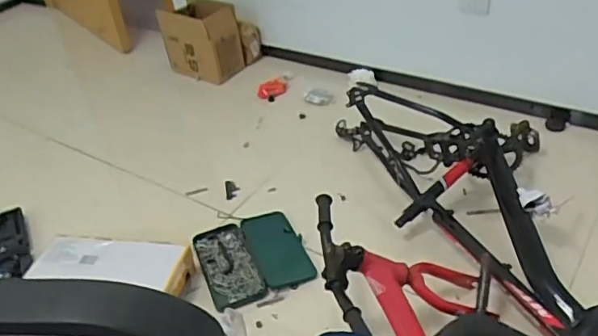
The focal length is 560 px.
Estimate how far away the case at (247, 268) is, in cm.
131.8
